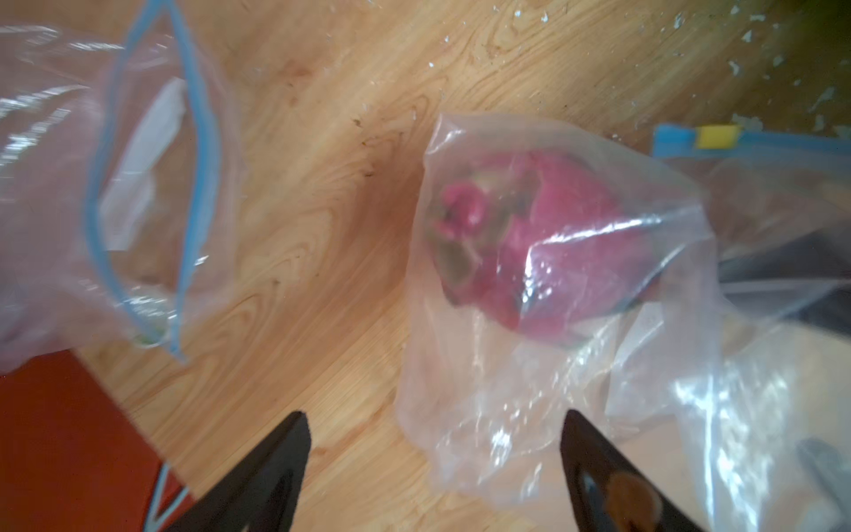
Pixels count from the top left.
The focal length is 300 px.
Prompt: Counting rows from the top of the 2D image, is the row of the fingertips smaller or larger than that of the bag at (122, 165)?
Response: larger

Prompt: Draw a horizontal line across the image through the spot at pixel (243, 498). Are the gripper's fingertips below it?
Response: no

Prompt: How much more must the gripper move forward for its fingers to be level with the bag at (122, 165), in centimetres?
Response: ~17.5 centimeters

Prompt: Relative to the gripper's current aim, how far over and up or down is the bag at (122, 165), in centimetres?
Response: left: 24.1 centimeters; up: 4.3 centimeters

